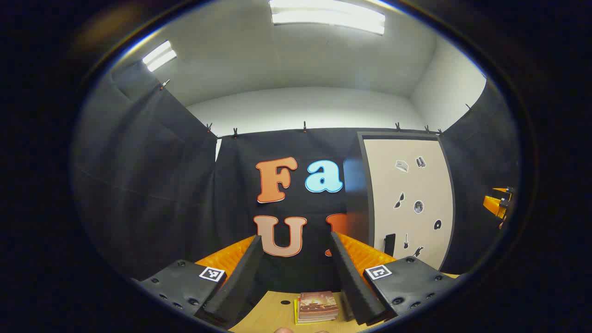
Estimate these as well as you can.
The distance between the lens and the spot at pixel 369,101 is 178.1 centimeters.
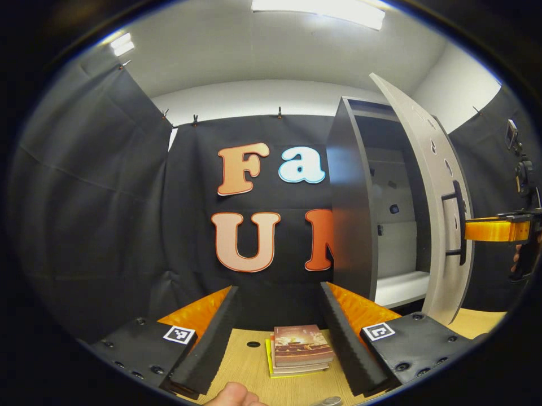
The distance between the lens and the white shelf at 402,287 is 35.4 centimeters.
